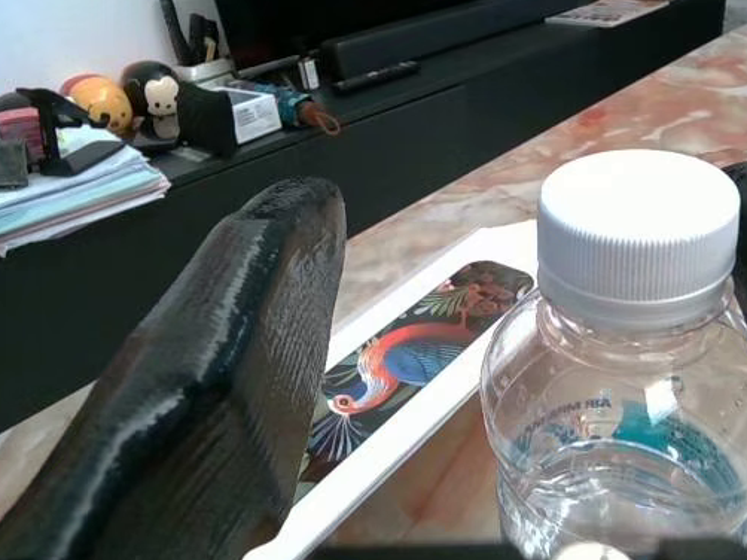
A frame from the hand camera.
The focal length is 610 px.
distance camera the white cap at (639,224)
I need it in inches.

3.0 in

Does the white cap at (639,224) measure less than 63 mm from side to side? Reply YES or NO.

YES

